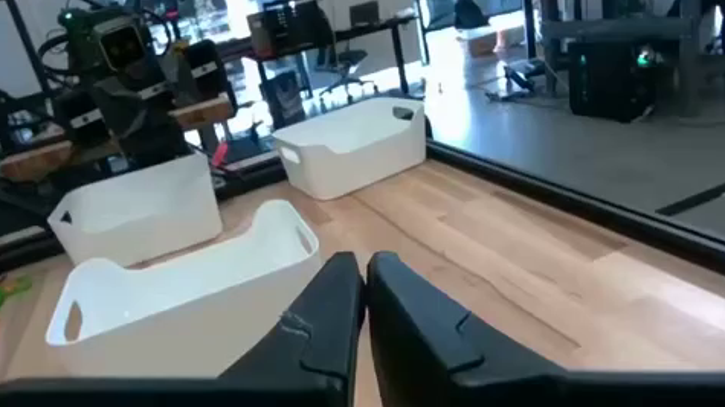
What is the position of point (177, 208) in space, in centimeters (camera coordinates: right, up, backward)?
(-22.3, -0.5, -58.5)

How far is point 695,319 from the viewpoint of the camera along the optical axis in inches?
12.71

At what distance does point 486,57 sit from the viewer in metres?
3.877

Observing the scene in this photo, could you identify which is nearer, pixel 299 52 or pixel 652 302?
pixel 652 302

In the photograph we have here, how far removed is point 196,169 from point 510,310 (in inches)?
16.87

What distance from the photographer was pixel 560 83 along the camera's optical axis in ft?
10.918

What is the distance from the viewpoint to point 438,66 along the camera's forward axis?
3.849m

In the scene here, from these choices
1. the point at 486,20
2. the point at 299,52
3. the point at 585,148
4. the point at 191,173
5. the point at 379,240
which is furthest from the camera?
the point at 486,20

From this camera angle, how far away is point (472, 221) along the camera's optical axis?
48.8 cm

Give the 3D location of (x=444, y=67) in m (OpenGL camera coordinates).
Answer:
(0.625, 1.042, -3.858)

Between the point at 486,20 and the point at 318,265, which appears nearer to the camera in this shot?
the point at 318,265

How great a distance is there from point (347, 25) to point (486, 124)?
44.65 inches

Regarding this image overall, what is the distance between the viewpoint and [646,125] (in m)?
2.675

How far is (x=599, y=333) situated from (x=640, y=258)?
3.71 inches

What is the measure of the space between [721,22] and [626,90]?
2.170ft

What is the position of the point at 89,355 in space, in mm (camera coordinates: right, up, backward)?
(-172, -96, -302)

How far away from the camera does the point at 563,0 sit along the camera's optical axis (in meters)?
3.096

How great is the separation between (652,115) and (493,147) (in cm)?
87.2

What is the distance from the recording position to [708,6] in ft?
9.334

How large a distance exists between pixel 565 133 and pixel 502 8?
4.380 feet

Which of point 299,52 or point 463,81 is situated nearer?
point 299,52

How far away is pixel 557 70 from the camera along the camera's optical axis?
329.7 centimetres

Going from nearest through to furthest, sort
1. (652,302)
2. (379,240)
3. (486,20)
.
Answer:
(652,302)
(379,240)
(486,20)
